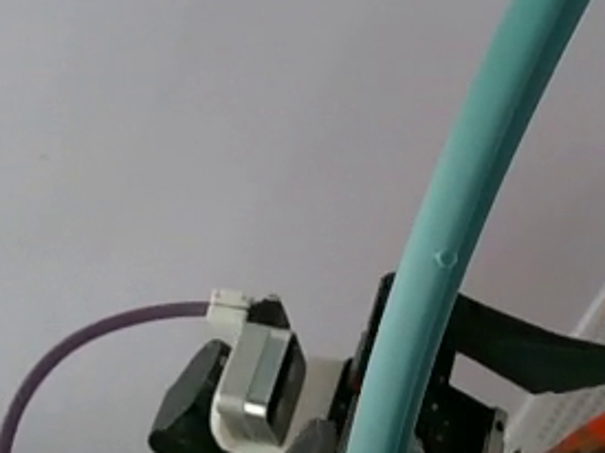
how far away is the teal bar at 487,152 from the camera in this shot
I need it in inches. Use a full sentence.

From the lens, the teal bar at 487,152 is about 3.5 in away.

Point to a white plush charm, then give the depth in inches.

I don't see a white plush charm.

